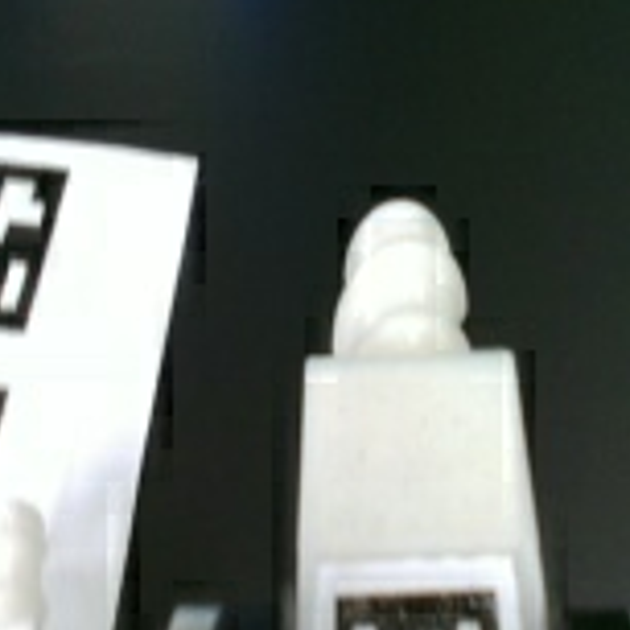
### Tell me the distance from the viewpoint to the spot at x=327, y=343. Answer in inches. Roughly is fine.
9 in.

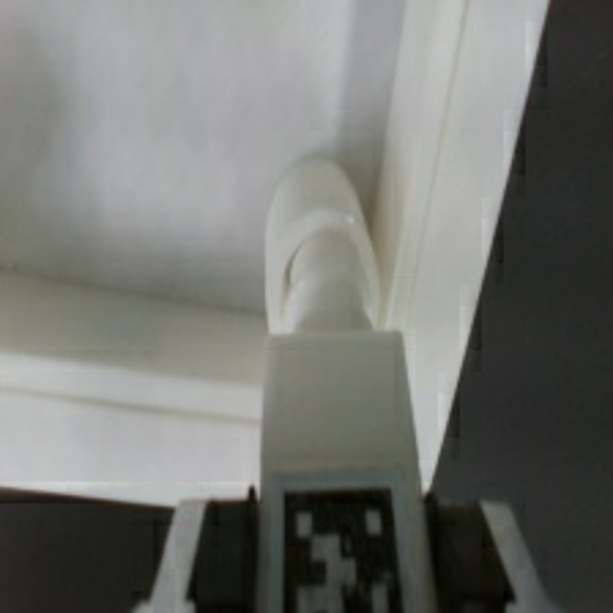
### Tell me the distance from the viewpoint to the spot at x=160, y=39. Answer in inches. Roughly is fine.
5 in.

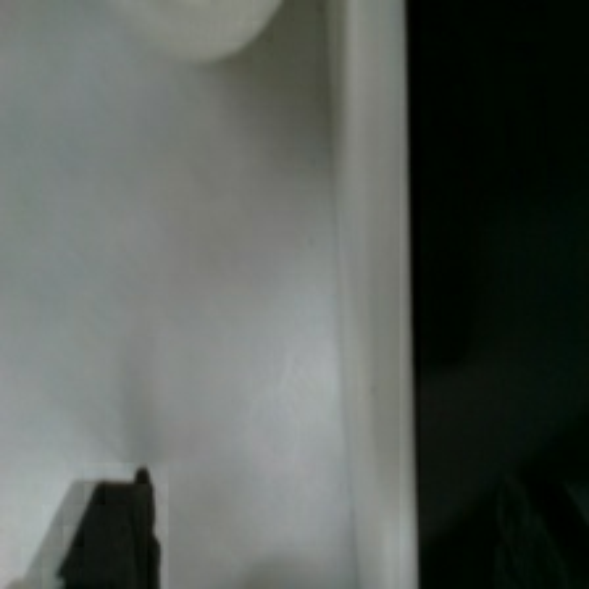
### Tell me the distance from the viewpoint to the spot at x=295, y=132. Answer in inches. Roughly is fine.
4 in.

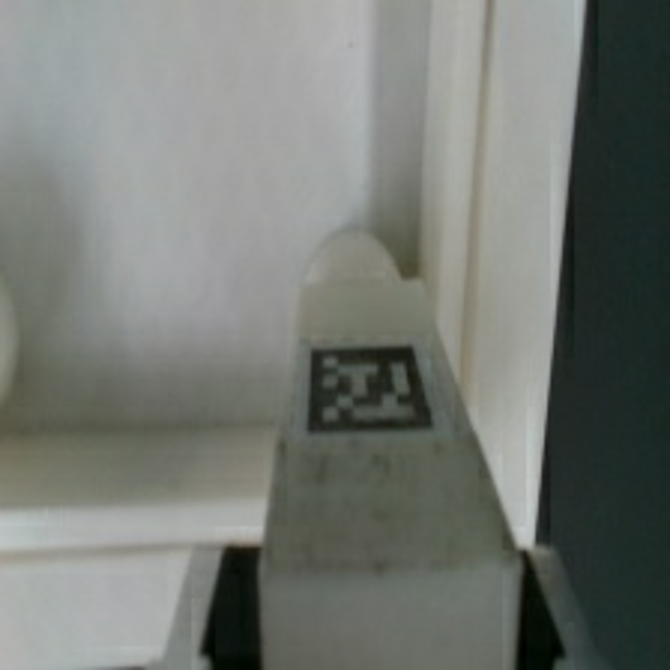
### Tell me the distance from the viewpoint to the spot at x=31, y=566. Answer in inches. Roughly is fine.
5 in.

